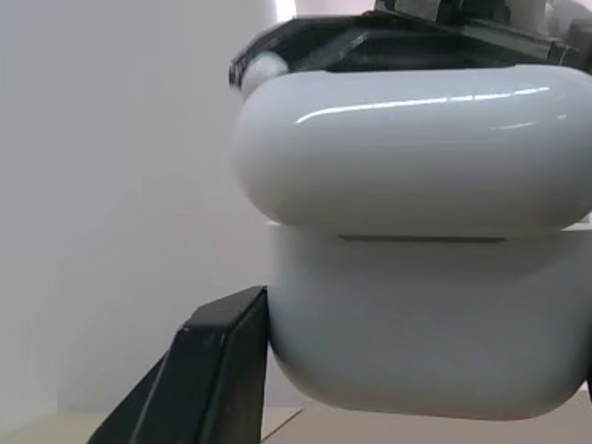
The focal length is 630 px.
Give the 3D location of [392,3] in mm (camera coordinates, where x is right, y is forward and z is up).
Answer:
(31, 202, 69)

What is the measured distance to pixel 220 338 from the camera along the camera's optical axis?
78mm

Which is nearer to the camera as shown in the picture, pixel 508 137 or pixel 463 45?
pixel 508 137

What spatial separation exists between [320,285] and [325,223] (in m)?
0.012

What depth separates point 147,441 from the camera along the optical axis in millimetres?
63

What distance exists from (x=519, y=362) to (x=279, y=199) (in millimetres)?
41

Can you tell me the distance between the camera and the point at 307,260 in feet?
0.304

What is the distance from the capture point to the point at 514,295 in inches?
3.37

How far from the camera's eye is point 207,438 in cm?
6.3

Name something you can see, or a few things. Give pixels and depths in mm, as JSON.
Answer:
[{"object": "case", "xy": [430, 250], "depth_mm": 88}]

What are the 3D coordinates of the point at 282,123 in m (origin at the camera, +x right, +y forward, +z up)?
(-0.002, 0.079, 0.012)

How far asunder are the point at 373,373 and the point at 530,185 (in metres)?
0.037

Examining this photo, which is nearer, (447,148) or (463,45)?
(447,148)

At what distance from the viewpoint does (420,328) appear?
0.090 metres

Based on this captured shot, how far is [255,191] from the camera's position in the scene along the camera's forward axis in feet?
0.270

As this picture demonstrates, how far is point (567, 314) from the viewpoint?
0.084 metres

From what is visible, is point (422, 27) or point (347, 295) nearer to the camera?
point (347, 295)

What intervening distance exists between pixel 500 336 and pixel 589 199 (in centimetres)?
2.4
